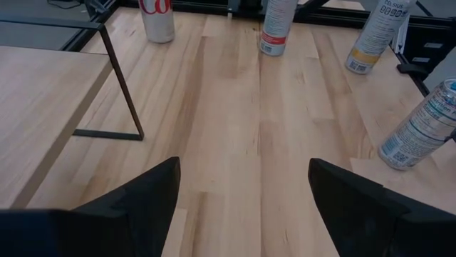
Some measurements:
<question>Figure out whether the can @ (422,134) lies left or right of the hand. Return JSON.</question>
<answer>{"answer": "right"}</answer>
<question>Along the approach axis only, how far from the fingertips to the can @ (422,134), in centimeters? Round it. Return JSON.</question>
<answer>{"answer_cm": 18}</answer>
